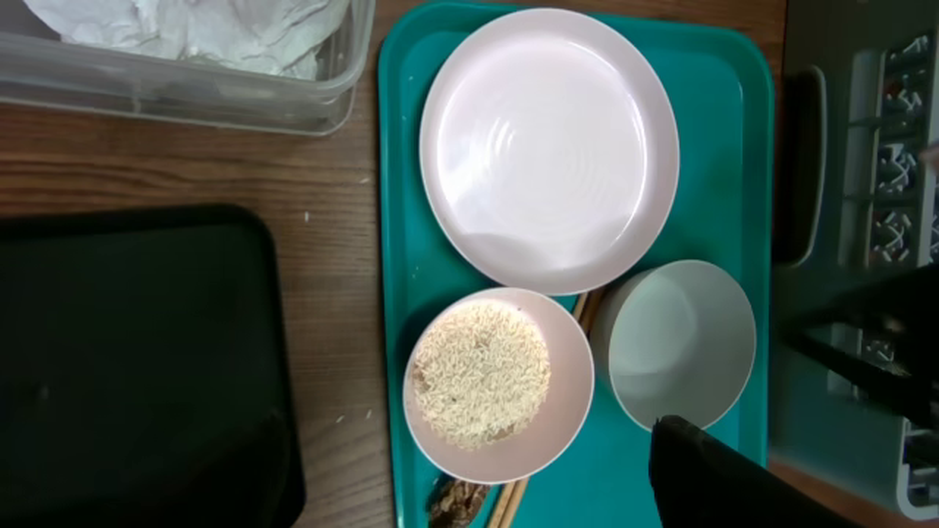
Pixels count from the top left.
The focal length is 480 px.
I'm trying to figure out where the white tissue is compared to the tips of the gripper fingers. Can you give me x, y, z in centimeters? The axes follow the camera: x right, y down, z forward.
(-11.2, -15.4, 15.2)

